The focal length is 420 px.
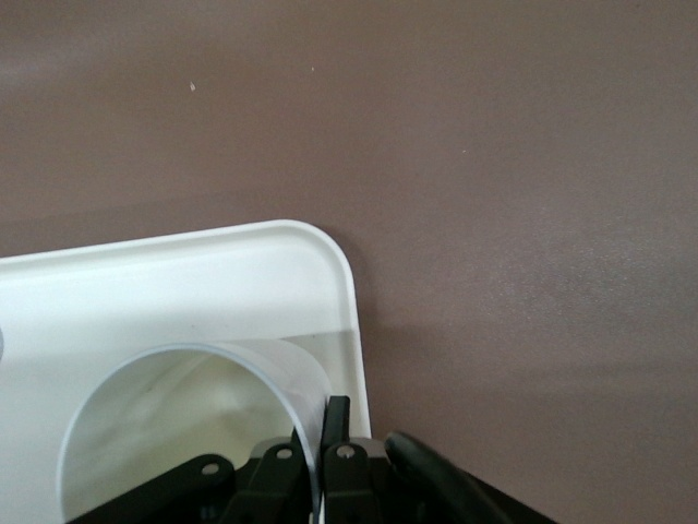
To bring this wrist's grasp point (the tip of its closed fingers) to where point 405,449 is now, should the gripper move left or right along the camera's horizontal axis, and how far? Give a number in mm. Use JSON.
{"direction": "right", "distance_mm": 26}

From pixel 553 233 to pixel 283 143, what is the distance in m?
0.139

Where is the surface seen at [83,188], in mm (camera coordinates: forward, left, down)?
(220, 141, -40)

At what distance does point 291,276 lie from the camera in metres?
0.200

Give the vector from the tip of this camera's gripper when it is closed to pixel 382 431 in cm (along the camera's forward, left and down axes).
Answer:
(3.2, -2.5, 1.9)

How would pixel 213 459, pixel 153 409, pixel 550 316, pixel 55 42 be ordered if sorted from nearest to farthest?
pixel 213 459 → pixel 153 409 → pixel 550 316 → pixel 55 42

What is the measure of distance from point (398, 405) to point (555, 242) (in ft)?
0.349

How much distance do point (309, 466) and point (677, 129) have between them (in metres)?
0.222

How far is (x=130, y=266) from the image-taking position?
208 millimetres

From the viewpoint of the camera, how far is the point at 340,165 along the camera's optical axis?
0.690 ft

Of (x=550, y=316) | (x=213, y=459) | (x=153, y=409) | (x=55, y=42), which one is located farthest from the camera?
(x=55, y=42)

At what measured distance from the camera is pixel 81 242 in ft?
0.712

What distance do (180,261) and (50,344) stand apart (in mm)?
78

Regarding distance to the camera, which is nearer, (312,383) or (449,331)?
(312,383)

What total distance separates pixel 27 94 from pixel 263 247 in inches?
6.33

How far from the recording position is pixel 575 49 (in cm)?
20.7

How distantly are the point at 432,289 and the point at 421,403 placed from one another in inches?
2.09

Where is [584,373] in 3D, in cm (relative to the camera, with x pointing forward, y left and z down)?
(19.2, -10.6, 5.0)

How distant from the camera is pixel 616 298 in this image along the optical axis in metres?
0.194

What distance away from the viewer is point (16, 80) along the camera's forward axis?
23.0 centimetres

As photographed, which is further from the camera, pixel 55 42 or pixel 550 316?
pixel 55 42

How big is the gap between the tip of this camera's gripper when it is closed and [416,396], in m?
0.052

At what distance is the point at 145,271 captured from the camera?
20.7 cm

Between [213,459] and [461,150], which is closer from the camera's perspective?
[213,459]

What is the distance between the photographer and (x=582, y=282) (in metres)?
0.196

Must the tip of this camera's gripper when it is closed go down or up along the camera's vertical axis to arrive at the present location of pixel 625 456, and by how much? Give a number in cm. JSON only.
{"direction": "down", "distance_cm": 2.6}

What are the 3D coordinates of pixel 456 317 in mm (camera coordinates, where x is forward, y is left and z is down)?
(199, -49, 25)
